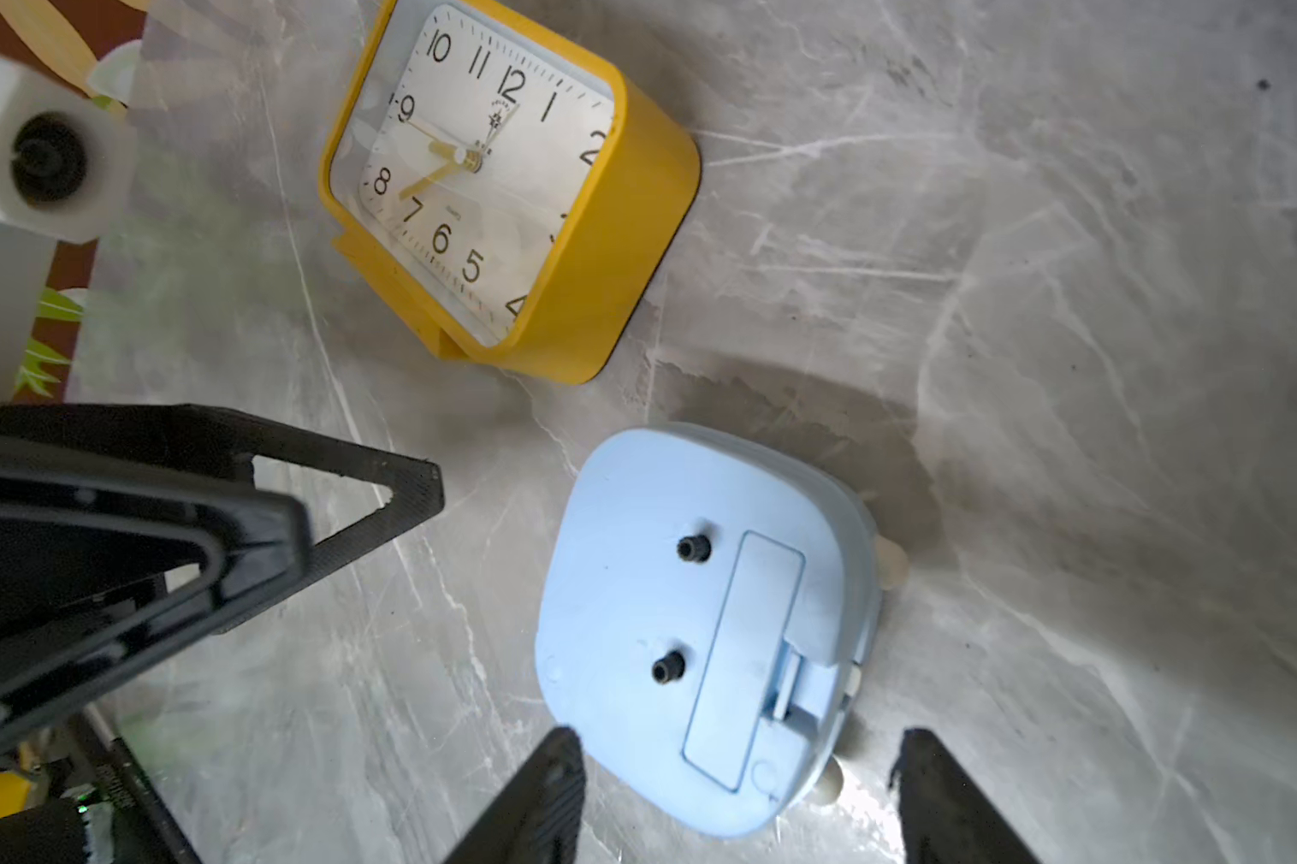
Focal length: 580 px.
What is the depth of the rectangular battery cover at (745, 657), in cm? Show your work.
True size: about 5.8 cm
Edges: (711, 777), (778, 542)
Size in the image = sqrt((778 - 711)^2 + (777 - 542)^2) = 244 px
Depth = focal length * true size / size in the image = 580 * 5.8 / 244 = 13.8 cm
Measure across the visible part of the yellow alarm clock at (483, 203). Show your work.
True size: about 10.5 cm
Edges: (414, 333), (570, 41)
Size in the image = sqrt((570 - 414)^2 + (333 - 41)^2) = 331 px
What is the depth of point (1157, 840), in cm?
13.5
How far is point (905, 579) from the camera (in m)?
0.16
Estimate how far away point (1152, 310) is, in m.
0.14
